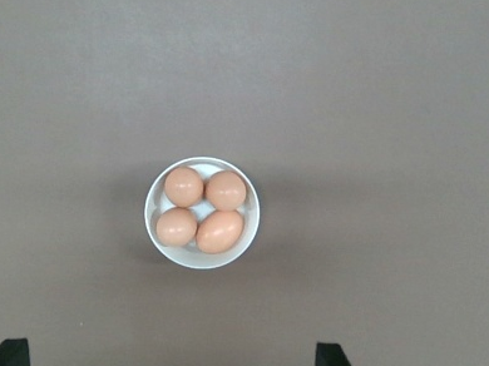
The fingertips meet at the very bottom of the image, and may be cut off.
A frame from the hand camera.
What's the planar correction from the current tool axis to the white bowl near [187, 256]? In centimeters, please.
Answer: 0.9cm left, then 6.7cm down
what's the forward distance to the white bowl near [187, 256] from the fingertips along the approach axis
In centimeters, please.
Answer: 35.2cm
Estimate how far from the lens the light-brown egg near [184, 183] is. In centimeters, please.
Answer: 49.7cm
